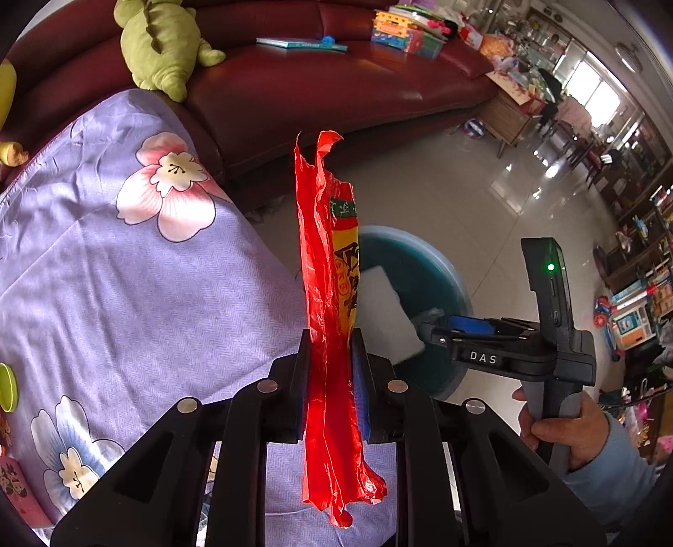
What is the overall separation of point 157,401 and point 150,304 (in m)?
0.076

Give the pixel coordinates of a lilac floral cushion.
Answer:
[126,261]

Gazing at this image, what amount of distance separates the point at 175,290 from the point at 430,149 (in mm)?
1422

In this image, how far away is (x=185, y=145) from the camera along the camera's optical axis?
0.253 m

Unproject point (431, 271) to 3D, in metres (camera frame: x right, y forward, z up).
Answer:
(0.144, 0.342, 0.004)

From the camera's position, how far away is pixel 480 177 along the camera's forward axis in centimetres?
122.2

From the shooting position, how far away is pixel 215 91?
439 mm

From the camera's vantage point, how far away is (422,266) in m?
0.348

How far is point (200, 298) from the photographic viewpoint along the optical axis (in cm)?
18.1

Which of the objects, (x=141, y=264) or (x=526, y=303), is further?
(x=526, y=303)

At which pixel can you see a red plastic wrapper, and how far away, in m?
[332, 269], 0.105 m

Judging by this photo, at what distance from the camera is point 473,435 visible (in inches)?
2.07

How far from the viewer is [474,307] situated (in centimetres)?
82.8

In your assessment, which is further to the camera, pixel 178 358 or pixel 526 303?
pixel 526 303

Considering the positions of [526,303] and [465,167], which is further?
[465,167]

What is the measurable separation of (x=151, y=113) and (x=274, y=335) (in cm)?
34.5

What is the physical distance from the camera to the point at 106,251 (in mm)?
179

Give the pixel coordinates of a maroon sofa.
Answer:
(336, 96)

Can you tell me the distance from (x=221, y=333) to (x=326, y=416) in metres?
0.106

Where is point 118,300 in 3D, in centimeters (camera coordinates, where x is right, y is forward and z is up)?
(-17.8, 16.6, -2.2)
